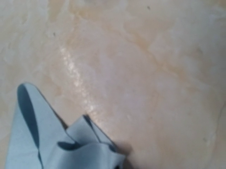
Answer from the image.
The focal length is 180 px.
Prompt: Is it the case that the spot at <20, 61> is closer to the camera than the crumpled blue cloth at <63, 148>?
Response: no

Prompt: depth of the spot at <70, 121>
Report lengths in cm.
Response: about 10.8 cm

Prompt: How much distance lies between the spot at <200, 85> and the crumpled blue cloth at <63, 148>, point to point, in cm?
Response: about 8.4 cm

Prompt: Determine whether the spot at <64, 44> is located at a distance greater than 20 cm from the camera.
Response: no

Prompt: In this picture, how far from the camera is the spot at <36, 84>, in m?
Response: about 0.119 m

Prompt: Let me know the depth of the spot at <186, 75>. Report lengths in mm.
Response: about 91 mm

